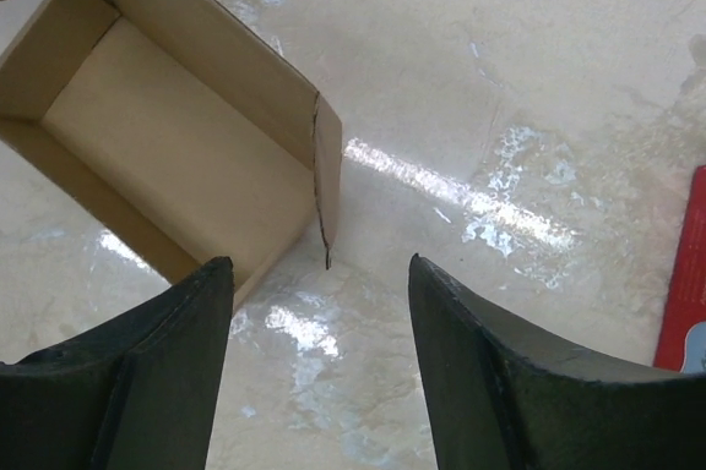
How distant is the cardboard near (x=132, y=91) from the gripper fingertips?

21.2 centimeters.

